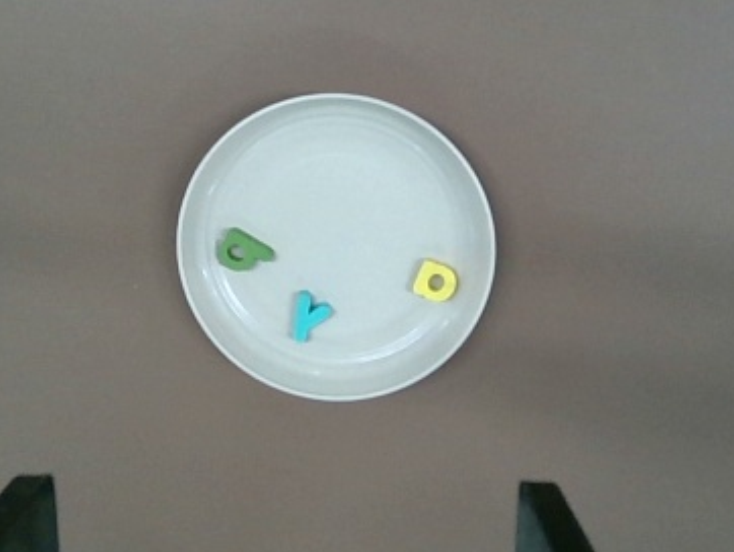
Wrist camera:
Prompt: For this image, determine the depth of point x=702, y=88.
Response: 47.5cm

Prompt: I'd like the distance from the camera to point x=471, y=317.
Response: 50.1cm

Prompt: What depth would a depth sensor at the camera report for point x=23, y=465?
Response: 57.7cm

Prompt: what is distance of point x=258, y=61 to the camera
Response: 48.1cm

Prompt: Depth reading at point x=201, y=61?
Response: 48.3cm

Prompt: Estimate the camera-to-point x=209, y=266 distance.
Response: 51.1cm

